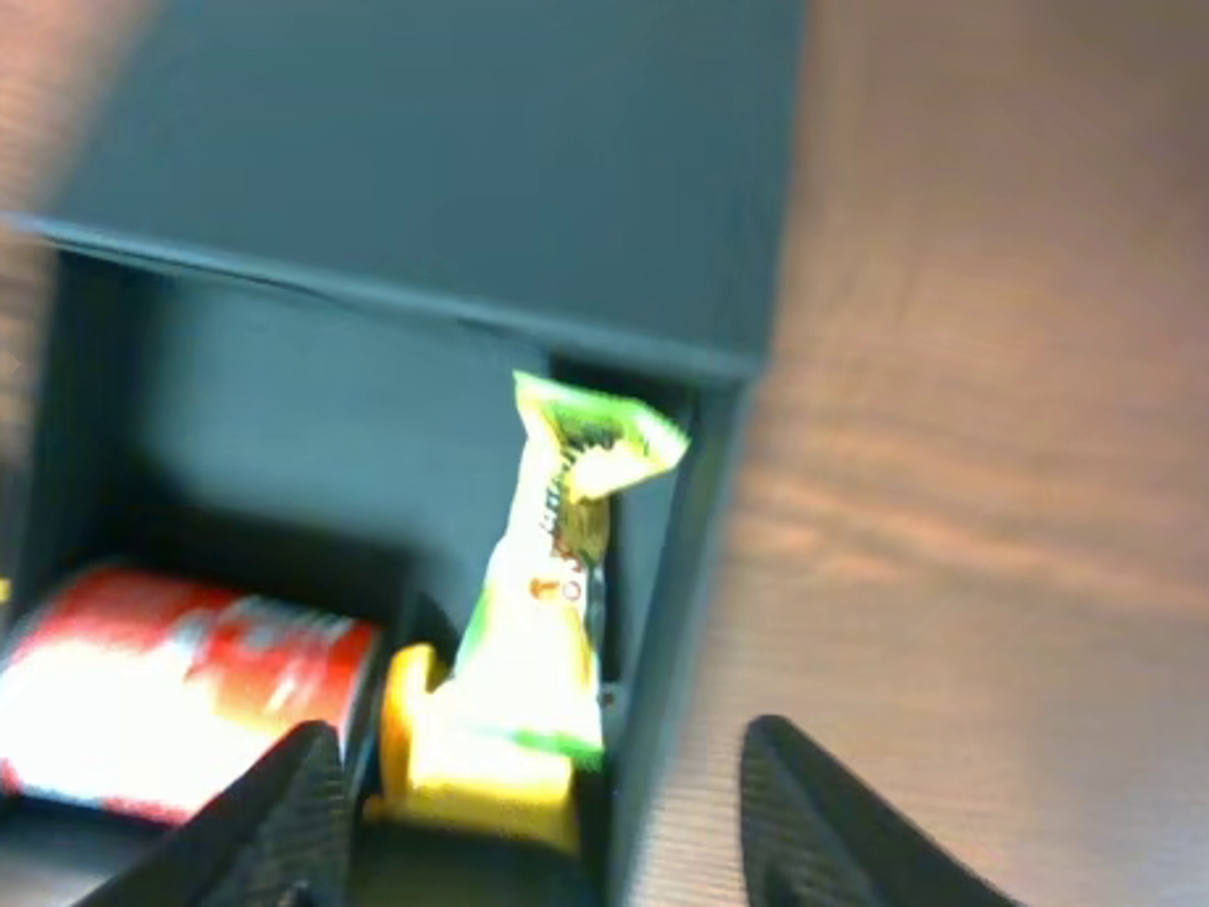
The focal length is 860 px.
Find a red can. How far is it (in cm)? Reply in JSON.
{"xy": [161, 671], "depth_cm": 25.3}
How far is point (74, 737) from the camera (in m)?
0.247
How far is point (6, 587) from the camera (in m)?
0.236
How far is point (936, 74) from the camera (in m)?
0.288
